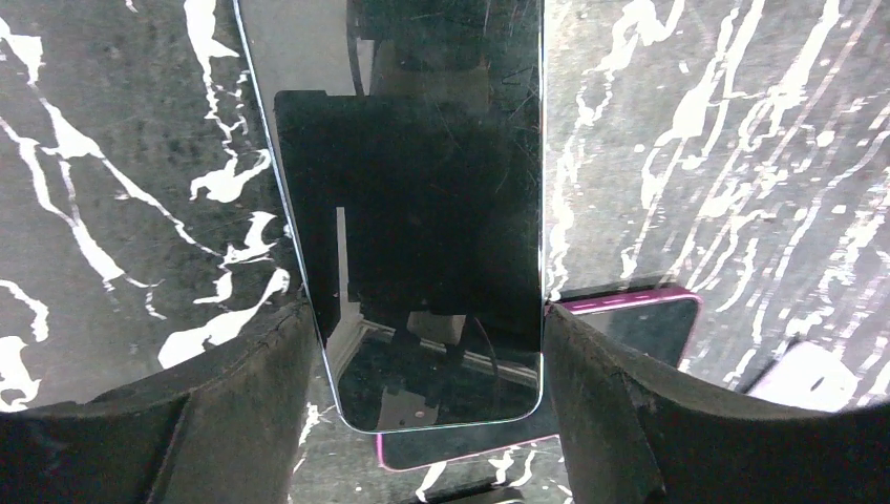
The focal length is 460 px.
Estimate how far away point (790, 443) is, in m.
0.047
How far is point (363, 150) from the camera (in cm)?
11.8
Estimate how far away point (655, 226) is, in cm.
18.4
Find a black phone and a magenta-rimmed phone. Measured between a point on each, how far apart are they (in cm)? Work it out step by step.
Black phone: at (397, 81), depth ≈ 11.3 cm
Magenta-rimmed phone: at (647, 317), depth ≈ 19.6 cm
Offset in the image plane ≈ 12.3 cm
Depth offset = 19.6 - 11.3 = 8.3 cm
Distance = sqrt(offset in the image plane^2 + depth offset^2) = sqrt(12.3^2 + 8.3^2) = 14.8 cm
